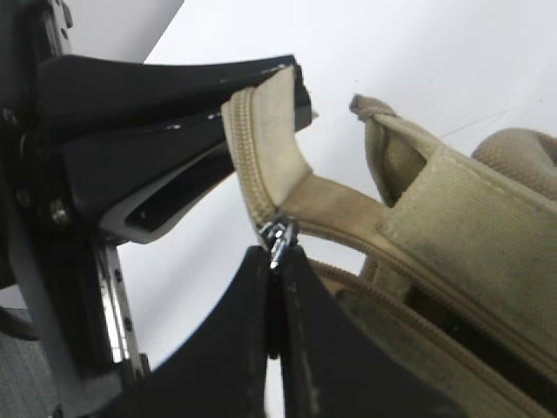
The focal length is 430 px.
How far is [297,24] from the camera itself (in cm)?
41.9

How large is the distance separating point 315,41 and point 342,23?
0.029 meters

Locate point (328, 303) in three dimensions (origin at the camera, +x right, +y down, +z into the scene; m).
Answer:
(0.010, 0.023, 0.087)

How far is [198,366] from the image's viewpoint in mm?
67

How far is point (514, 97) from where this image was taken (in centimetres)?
30.4

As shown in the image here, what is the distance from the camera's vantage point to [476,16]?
0.330 m

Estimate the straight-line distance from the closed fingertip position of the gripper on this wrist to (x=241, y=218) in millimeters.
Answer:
284

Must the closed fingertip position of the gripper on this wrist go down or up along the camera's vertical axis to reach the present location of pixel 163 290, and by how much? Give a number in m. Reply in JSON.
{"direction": "down", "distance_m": 0.073}

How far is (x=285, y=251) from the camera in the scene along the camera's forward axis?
0.363 feet

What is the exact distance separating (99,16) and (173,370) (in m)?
0.562

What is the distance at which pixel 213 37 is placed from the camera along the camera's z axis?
47.6 cm

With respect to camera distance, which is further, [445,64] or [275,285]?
[445,64]

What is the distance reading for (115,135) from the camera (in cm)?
13.4

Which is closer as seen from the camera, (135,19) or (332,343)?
(332,343)

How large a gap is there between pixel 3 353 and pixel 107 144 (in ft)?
5.824

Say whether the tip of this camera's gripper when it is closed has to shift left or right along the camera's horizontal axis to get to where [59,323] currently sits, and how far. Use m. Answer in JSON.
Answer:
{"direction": "left", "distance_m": 0.071}

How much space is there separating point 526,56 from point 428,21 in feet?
0.268

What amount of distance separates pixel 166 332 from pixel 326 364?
388mm

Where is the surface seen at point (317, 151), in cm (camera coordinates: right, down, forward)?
(3.3, -3.7, 37.7)

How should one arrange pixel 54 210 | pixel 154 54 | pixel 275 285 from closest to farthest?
1. pixel 275 285
2. pixel 54 210
3. pixel 154 54

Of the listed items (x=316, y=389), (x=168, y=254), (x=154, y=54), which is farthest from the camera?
(x=154, y=54)

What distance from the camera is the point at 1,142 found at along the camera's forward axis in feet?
0.432

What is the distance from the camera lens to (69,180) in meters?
0.133

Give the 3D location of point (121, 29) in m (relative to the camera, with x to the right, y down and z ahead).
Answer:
(-0.202, -0.208, 0.546)

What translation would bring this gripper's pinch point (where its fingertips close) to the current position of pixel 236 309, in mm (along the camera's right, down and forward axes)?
(-8, -2, -36)

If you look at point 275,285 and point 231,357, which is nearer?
point 231,357

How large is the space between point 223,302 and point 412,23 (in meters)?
0.337
